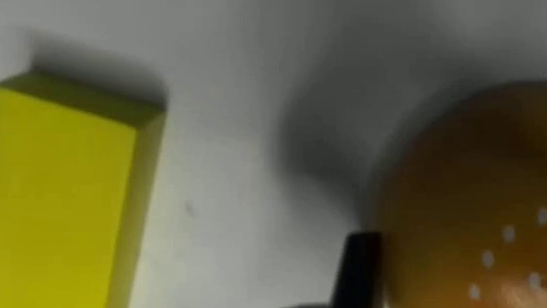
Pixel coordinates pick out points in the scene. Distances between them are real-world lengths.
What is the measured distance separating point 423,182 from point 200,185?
5.0cm

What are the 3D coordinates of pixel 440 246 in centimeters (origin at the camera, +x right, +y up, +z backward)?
(3.1, -1.7, -14.0)

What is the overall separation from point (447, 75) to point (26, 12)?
0.274 feet

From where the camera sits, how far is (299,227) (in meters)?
0.165

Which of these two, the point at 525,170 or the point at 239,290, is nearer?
the point at 525,170

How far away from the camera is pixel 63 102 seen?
6.05 inches

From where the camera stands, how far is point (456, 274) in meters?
0.139

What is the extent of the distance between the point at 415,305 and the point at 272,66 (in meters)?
0.055

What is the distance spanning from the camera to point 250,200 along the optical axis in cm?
16.6

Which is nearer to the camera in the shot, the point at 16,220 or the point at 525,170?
the point at 525,170

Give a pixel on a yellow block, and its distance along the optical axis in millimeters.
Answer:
[59, 220], 159 millimeters

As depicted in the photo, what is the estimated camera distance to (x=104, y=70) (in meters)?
0.164

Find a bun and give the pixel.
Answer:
(539, 247)

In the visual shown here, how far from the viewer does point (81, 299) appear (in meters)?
0.164

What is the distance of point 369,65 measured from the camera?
0.151 m

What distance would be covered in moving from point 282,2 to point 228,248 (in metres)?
0.055

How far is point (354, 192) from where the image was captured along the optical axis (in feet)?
0.525

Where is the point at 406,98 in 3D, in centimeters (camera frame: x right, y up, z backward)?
(2.7, 1.1, -15.1)
